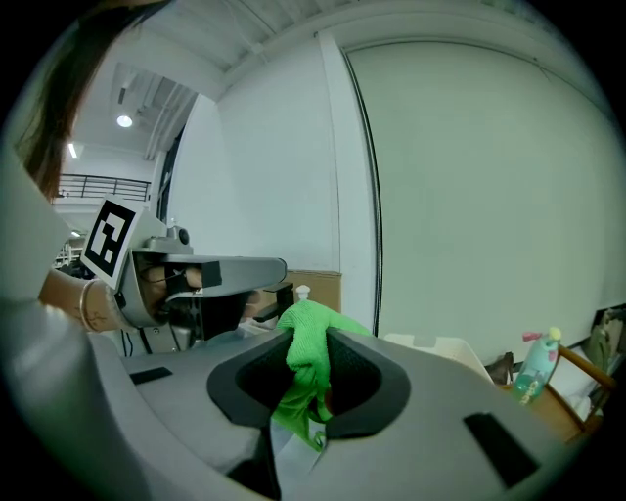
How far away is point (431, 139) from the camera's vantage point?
45.9cm

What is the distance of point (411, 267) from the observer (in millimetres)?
540

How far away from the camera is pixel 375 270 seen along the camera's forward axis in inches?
21.78

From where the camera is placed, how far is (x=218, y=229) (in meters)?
0.83

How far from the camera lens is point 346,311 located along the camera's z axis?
456 millimetres

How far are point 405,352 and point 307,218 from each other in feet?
1.71

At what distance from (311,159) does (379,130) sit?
39.1 cm

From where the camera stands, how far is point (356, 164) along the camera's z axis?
16.73 inches

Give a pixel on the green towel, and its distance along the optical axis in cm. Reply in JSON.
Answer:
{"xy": [304, 322], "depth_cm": 10.0}

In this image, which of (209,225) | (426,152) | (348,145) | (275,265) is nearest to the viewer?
(275,265)

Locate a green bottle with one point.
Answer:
(538, 367)

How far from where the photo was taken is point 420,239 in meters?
0.52

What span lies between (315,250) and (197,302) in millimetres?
433

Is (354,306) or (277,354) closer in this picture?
(277,354)

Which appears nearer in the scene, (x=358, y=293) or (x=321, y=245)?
(x=358, y=293)

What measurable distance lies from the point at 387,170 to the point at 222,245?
3.172 ft

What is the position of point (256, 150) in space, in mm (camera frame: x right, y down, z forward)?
(-309, -564, 675)

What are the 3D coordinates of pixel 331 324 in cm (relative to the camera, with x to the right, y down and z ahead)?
(1.3, 5.4, 10.7)

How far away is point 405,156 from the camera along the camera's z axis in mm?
521
